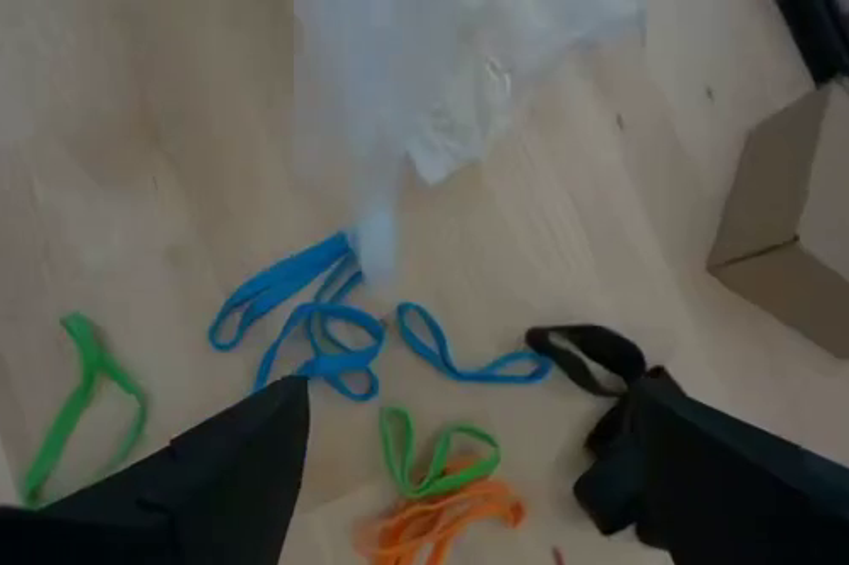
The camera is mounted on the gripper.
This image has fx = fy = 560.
Is the small cardboard box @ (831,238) less than 10 centimetres away from the gripper tips or not? Write 1 for yes and 0 for no.
0
